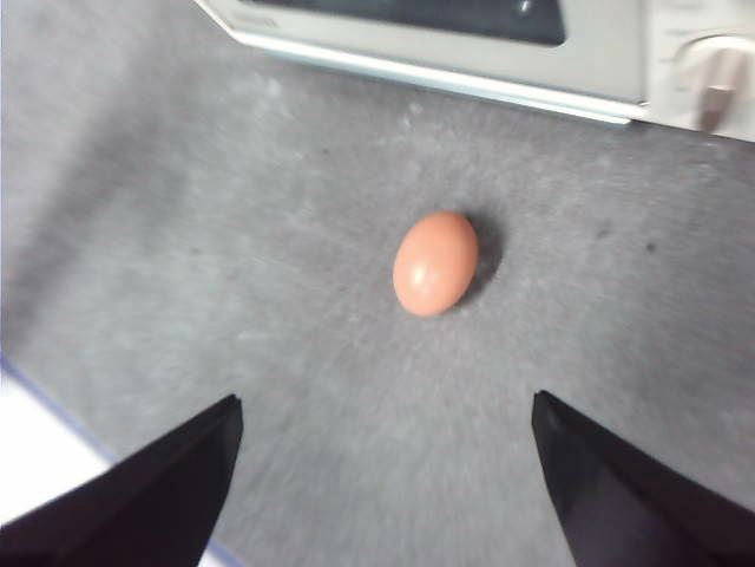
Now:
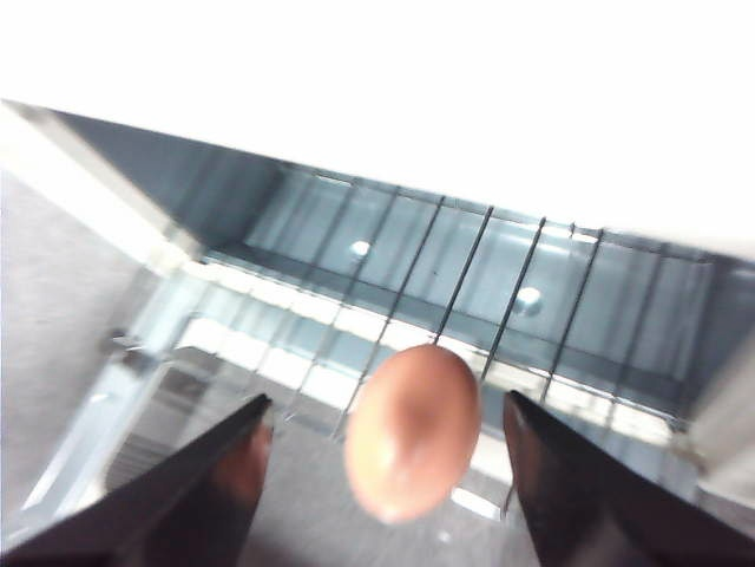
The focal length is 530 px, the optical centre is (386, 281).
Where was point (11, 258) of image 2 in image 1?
[104, 49]
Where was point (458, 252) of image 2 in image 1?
out of view
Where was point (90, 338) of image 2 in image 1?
[174, 100]
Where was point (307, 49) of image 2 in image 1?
out of view
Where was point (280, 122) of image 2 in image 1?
out of view
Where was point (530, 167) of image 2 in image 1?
out of view
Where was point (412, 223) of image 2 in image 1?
out of view
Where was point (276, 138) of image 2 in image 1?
out of view
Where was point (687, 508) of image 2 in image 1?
on the gripper
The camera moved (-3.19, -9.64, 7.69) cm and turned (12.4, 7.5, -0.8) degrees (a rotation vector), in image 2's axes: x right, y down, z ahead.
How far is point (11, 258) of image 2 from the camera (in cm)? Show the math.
In image 1: (104, 49)
Lens distortion: small
Corrected for the turn = (104, 49) rotated by (-12.4, -7.5, 0.8) degrees = (35, 159)
Parallax in y = 159 - 258 = -99 px
Pixels from centre = 159 - 281 = -122 px
Depth = (focal length * move down - pixels from centre * move ahead) / parallax = (530 * (-9.64) - (-122) * 7.69) / (-99) = (-5109.2 - (-938.18)) / (-99) = -4171.02 / (-99) = 42.1 cm
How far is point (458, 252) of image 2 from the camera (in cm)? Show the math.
In image 1: out of view, so can't triangulate
Depth by eye: about 29.1 cm
